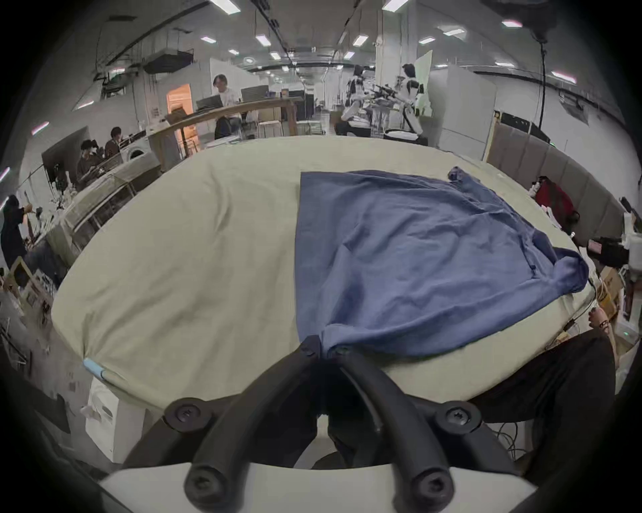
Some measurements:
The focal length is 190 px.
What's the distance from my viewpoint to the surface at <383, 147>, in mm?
750 mm.

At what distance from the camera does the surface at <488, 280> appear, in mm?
184 mm.

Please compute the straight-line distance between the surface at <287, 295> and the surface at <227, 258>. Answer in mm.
105 mm.

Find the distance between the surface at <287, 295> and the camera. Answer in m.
0.197 m.

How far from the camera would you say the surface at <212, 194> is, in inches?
15.1 in.

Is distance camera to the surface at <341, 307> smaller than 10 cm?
No.

